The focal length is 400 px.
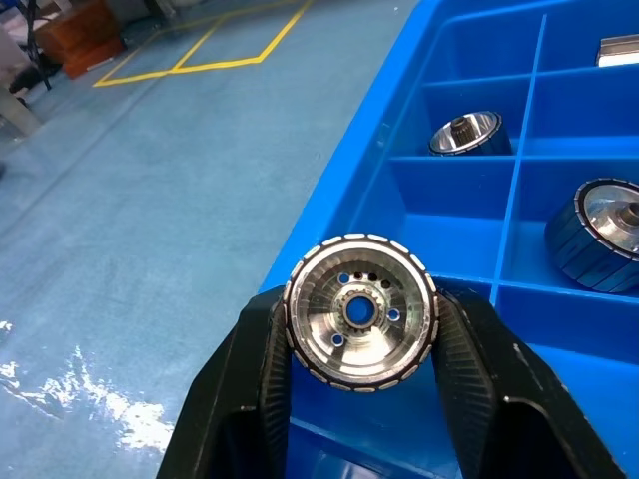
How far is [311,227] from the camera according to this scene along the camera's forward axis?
134 mm

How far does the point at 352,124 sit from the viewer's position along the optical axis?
0.559 ft

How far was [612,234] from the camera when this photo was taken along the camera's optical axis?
0.14 m

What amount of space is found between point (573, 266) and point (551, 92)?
84mm

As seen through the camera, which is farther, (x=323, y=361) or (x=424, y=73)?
(x=424, y=73)

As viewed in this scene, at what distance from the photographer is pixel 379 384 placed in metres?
0.09

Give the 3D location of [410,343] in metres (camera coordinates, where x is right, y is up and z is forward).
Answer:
(0.020, -0.023, 0.088)

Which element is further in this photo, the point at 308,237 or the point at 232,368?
the point at 308,237

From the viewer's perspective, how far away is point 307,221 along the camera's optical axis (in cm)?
13.9

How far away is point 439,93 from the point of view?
195 mm

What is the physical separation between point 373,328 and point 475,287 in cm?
4.7

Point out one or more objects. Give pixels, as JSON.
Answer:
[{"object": "roller", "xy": [359, 311]}, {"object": "blue tray", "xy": [469, 230]}]

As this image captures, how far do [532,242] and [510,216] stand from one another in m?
0.03

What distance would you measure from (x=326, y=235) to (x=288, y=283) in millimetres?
39

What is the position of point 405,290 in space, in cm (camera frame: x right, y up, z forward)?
(2.0, -1.2, 9.2)

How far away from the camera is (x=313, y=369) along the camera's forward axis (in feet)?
0.30

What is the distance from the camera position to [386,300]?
9.4cm

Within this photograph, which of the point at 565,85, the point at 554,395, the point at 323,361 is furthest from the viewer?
the point at 565,85
